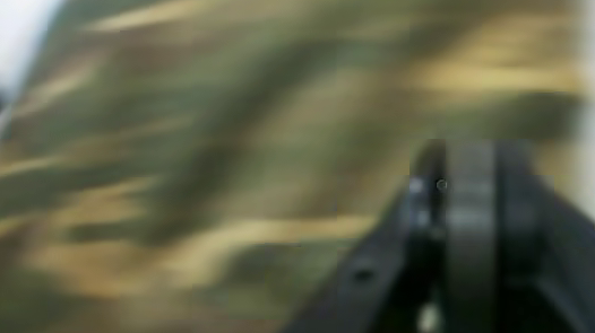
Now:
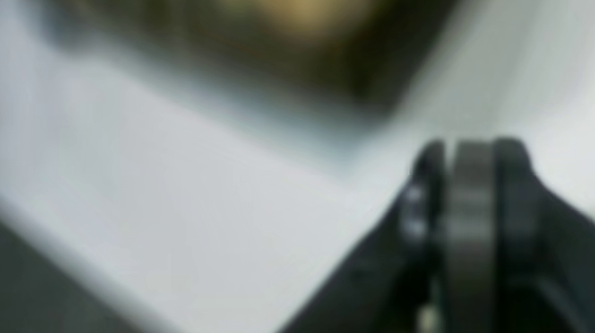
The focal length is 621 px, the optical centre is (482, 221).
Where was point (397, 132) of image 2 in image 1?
out of view
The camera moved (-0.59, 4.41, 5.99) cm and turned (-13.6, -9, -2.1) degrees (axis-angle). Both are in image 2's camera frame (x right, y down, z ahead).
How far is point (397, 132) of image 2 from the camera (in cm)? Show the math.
Match in image 1: out of view, so can't triangulate
Depth ≈ 18.5 cm
